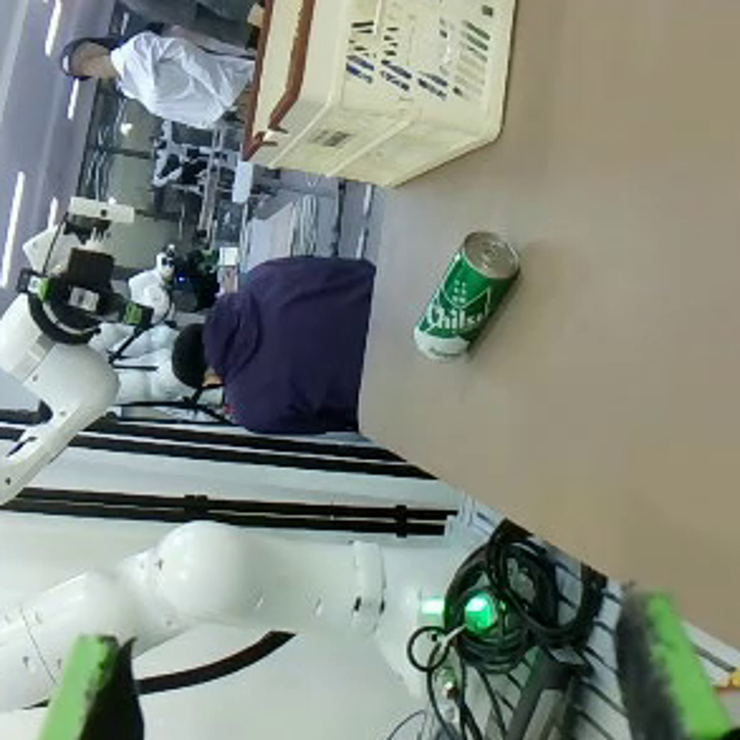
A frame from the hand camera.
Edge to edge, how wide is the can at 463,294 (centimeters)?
Around 5.4 centimeters, I'd say.
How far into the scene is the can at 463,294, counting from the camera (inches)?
I'd estimate 30.9 inches.
